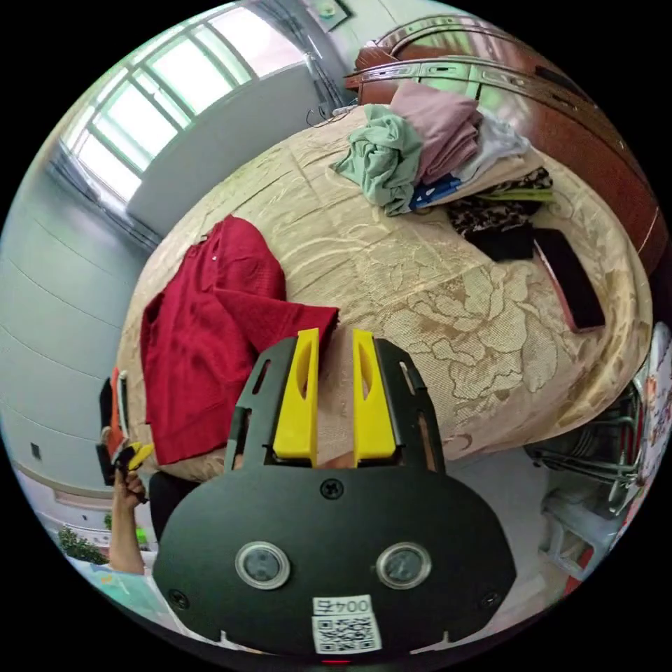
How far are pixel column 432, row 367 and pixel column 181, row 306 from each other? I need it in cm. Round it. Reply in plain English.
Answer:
Between pixel column 432, row 367 and pixel column 181, row 306, the distance is 67 cm.
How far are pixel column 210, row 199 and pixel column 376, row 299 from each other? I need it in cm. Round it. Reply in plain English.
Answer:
Between pixel column 210, row 199 and pixel column 376, row 299, the distance is 136 cm.
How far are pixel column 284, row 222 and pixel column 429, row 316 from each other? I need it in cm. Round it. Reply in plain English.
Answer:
Between pixel column 284, row 222 and pixel column 429, row 316, the distance is 42 cm.
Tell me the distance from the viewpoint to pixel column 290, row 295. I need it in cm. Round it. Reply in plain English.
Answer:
Along the camera's viewing axis, pixel column 290, row 295 is 33 cm out.
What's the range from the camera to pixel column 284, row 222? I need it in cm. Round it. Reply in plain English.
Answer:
Pixel column 284, row 222 appears at a camera distance of 43 cm.
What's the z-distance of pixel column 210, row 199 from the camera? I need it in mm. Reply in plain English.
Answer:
Measured from the camera, pixel column 210, row 199 is 894 mm away.
